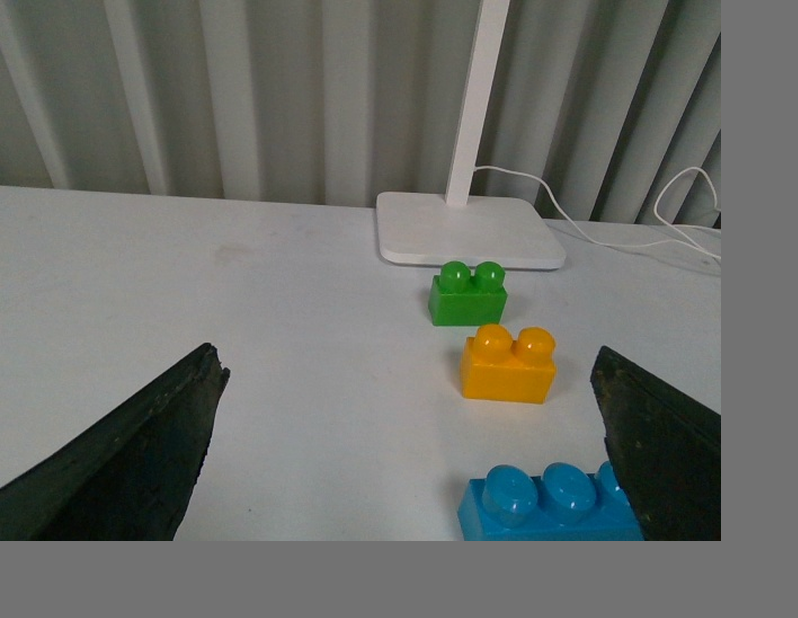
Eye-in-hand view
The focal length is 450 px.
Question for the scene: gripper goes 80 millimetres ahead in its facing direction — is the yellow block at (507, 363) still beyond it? yes
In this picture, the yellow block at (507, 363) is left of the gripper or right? right
